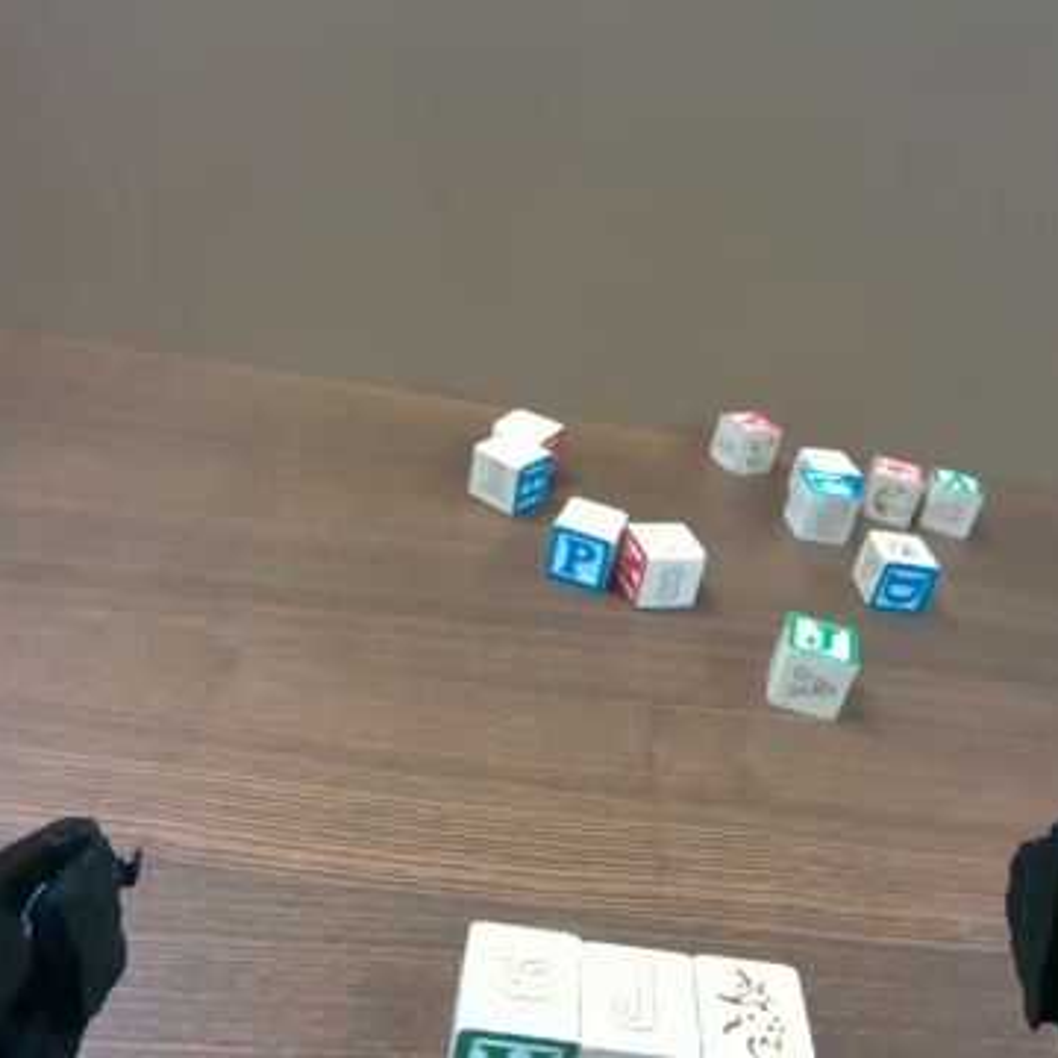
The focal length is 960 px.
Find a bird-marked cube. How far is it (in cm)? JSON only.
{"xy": [518, 980], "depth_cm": 24.0}
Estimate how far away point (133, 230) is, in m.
0.56
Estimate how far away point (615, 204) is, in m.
0.56
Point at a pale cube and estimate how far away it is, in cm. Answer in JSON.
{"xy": [636, 980], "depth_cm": 24.6}
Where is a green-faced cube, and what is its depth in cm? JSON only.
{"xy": [956, 495], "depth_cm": 57.5}
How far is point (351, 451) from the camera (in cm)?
52.9
